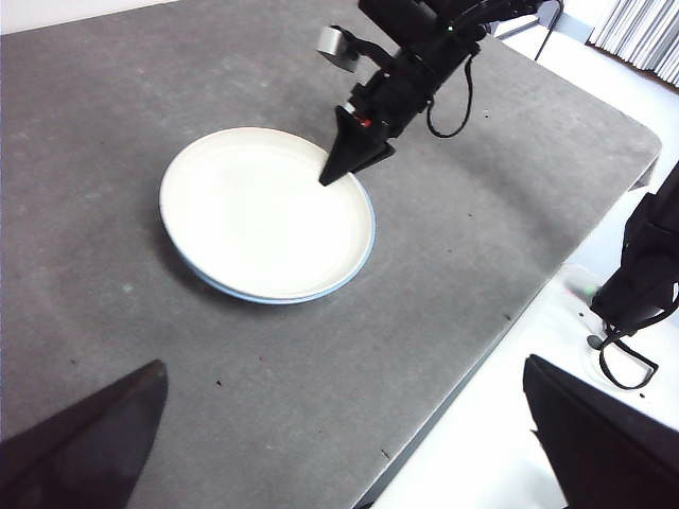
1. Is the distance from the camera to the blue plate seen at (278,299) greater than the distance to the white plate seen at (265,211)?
No.
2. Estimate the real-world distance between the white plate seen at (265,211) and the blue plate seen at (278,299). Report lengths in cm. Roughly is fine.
roughly 11 cm
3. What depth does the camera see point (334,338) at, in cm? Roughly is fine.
48 cm.
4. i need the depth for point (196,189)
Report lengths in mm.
Close to 496 mm.
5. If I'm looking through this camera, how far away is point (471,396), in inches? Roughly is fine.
Looks like 19 in.
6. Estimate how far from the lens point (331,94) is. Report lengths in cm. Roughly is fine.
Point (331,94) sits about 77 cm away.
